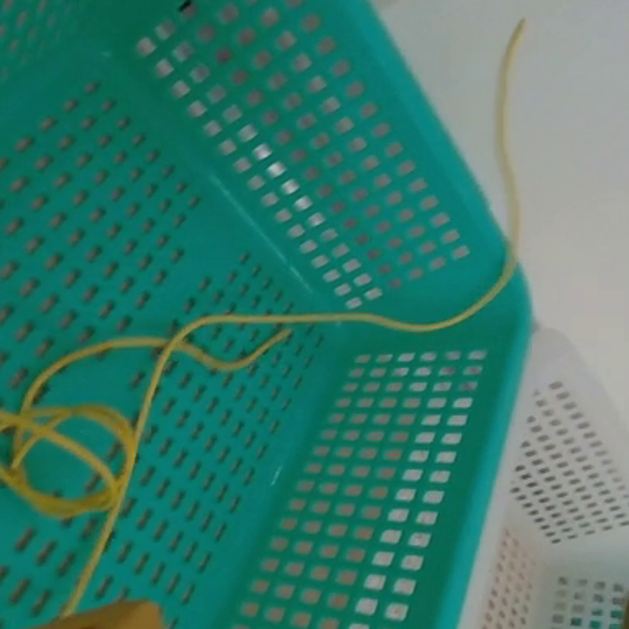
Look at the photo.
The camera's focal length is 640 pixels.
(1) A crop window starts centred on the image; to bring it closer to the teal basket @ (94, 171), should it slide right or left?
Solution: Left.
(2) With the gripper at the image centre, which of its sides is more likely to bump the teal basket @ (94, 171), left or right?
Solution: Left.
